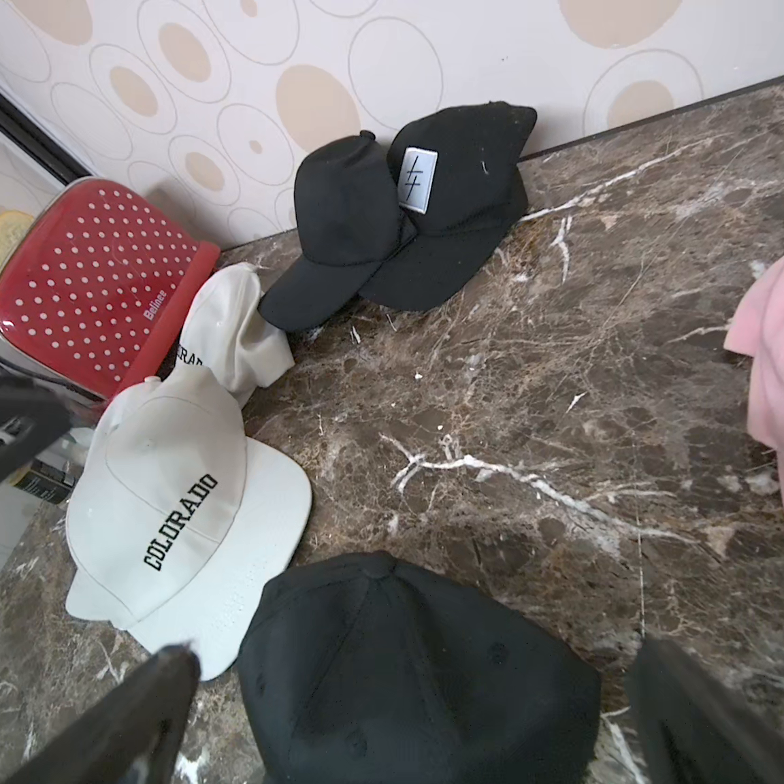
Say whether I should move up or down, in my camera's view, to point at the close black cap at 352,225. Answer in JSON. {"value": "up"}
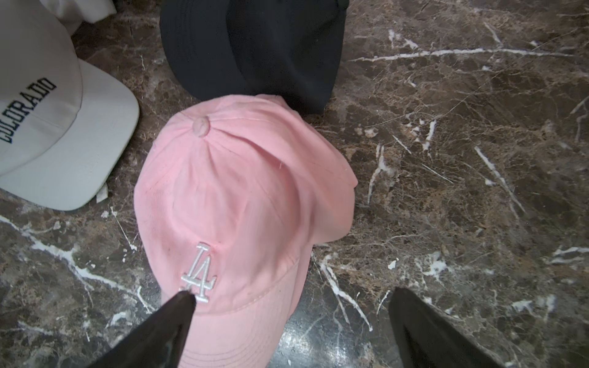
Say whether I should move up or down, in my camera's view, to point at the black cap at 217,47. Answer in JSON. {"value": "up"}
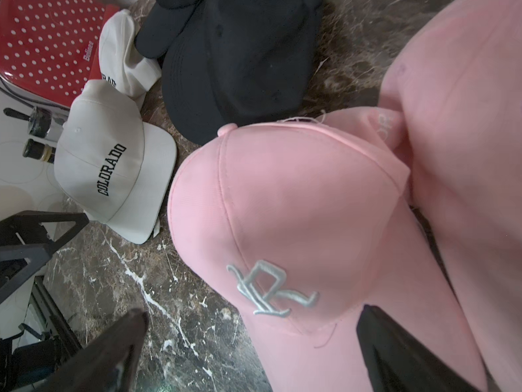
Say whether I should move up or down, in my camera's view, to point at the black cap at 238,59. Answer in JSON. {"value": "up"}
